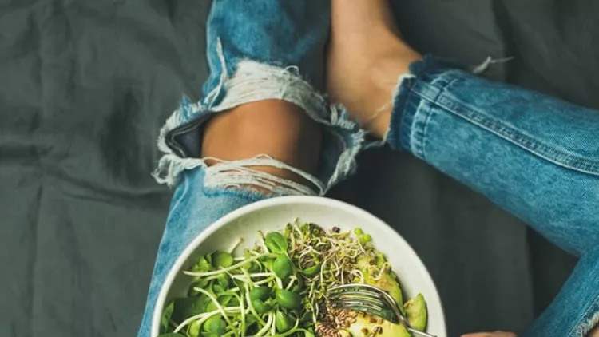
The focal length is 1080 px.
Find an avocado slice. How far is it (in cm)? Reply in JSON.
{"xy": [383, 280], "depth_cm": 80.7}
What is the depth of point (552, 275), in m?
1.053
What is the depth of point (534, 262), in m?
1.052
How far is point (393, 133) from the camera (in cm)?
104.8
